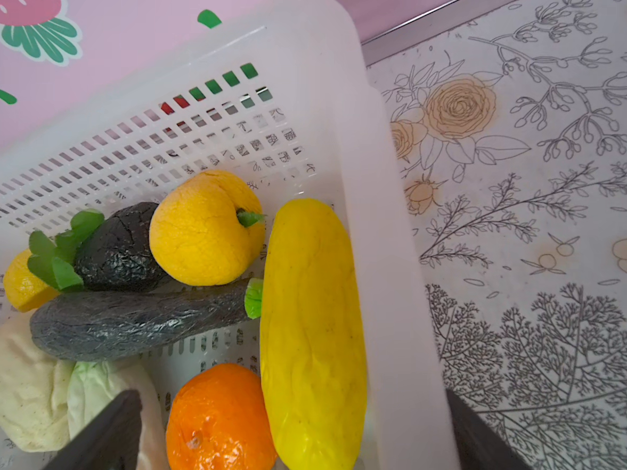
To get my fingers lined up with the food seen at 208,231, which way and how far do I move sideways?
Left 4.1 centimeters.
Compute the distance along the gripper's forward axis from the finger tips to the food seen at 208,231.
10.9 centimeters.
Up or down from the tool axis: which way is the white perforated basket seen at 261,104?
Up.
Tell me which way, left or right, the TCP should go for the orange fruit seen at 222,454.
Left.
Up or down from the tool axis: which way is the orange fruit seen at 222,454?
Down.
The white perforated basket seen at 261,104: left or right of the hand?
Left.
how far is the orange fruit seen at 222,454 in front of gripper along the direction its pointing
3.8 centimeters.
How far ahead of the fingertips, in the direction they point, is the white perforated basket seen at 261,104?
13.7 centimeters.
